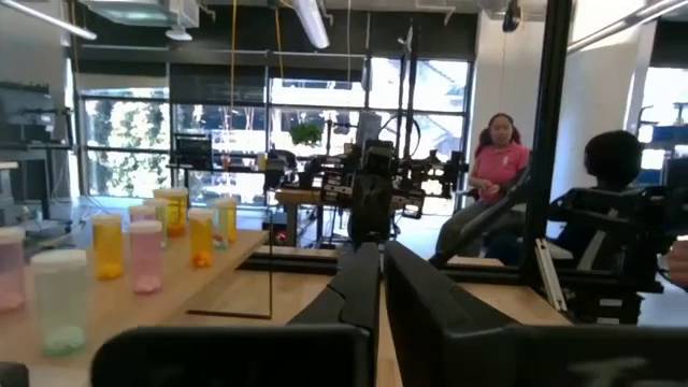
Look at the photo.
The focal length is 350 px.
[request] Give me the longest visible dimension of the pink bottle at (144, 229).
[reply] 6.7 cm
[request] Depth estimate for the white cap at (51, 261), please.
[reply] 22.4 cm
[request] How do the pink bottle at (144, 229) and the green potted plant compare, which is closer to the camera?
[reply] The pink bottle
